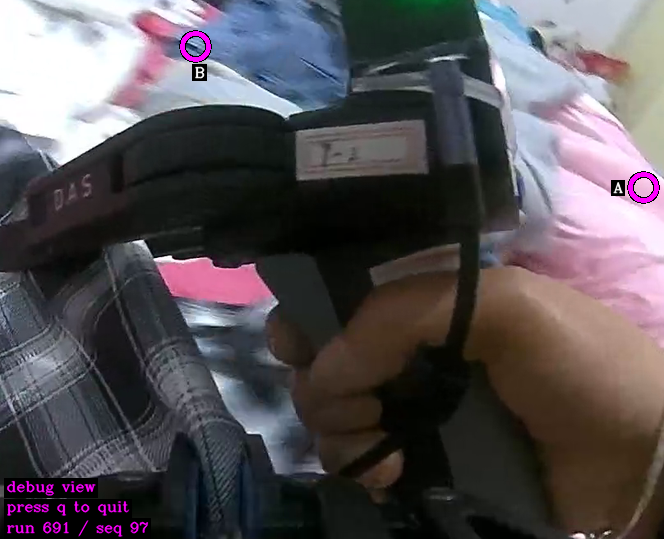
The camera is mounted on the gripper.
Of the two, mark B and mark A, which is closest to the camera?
Going with mark B.

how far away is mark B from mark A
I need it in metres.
They're about 0.620 m apart.

